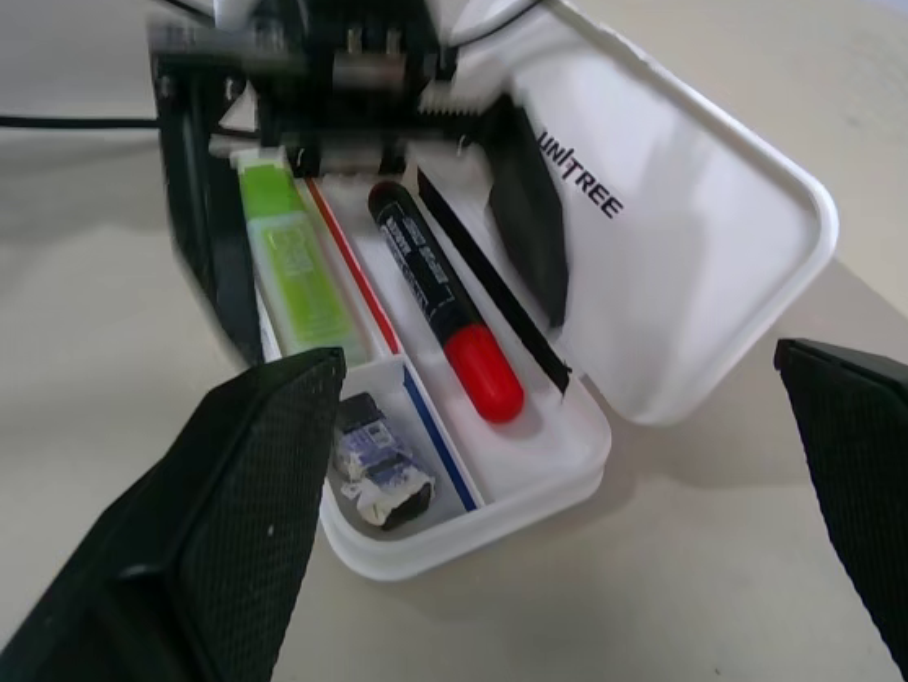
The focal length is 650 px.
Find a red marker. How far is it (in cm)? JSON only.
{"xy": [480, 364], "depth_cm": 20.9}
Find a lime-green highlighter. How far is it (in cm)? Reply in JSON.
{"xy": [310, 314], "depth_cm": 20.8}
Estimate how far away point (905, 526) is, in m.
0.07
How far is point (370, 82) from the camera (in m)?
0.17
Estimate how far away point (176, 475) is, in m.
0.06
